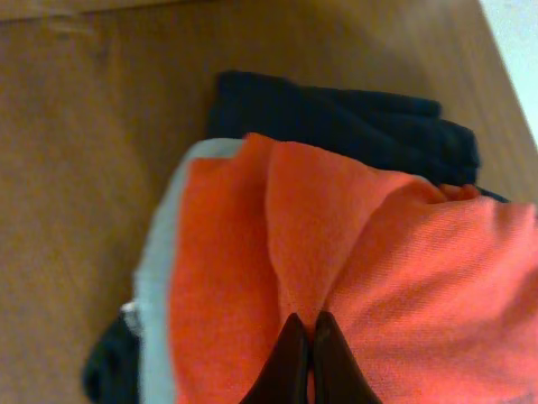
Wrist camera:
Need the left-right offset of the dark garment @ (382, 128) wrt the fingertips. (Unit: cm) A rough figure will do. right: 5
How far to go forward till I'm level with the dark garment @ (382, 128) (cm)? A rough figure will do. 21
